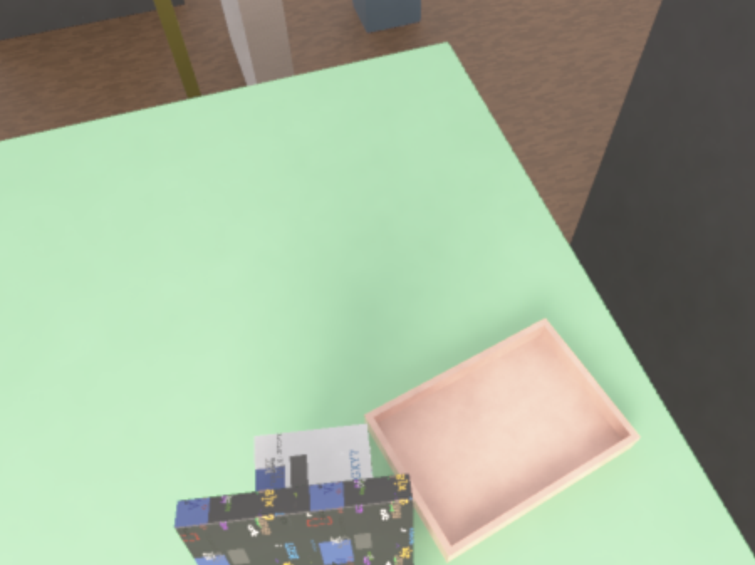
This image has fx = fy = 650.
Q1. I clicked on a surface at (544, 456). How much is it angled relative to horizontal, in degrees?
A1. 0°.

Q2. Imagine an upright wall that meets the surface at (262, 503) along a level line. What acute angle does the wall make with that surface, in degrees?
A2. 78°.

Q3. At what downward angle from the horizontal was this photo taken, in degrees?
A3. 56°.

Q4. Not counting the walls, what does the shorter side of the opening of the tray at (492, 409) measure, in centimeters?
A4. 13.1 centimeters.

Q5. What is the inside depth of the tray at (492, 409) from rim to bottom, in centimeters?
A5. 1.9 centimeters.

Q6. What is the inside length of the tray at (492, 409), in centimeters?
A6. 19.1 centimeters.

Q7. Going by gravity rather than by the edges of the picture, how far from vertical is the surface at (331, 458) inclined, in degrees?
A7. 90°.

